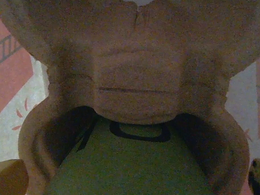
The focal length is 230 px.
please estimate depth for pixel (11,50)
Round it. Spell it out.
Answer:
Thirteen centimetres.
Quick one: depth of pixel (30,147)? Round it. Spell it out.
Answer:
Ten centimetres.
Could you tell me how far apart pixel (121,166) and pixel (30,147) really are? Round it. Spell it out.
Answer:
Five centimetres.
